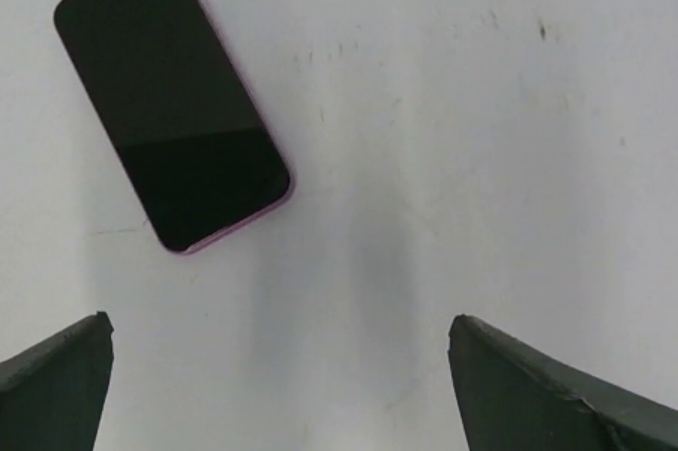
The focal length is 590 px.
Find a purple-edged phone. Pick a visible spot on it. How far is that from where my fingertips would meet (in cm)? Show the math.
Where the fingertips would meet: pixel (279, 329), depth: about 14.9 cm
Purple-edged phone: pixel (206, 168), depth: about 28.0 cm
Ahead = object depth - fingertip depth = 28.0 - 14.9 = 13.1 cm
Right of the fingertips: about -3.6 cm
Down from the fingertips: about -6.2 cm
Straight-line distance = sqrt(ahead^2 + right^2 + down^2) = sqrt(13.1^2 + (-3.6)^2 + (-6.2)^2) = 14.9 cm
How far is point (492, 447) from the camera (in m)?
0.12
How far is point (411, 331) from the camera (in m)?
0.26
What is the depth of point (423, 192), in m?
0.27
